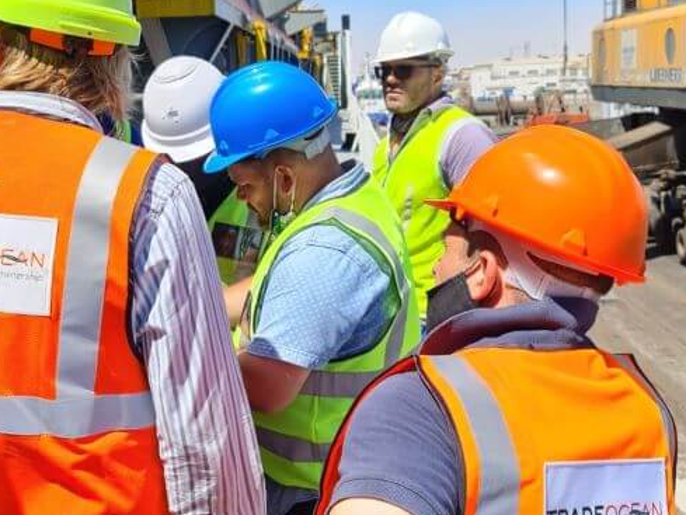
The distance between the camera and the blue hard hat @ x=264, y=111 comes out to 7.2 feet.
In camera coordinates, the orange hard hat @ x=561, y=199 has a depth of 5.0 feet.
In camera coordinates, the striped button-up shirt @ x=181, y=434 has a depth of 5.3 feet.
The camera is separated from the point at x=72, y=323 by 5.1 feet.
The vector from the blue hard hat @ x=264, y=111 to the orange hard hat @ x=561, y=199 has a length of 2.7 feet.
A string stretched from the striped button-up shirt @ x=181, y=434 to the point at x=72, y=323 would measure 0.7 feet.
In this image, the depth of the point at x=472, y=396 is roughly 4.5 feet.
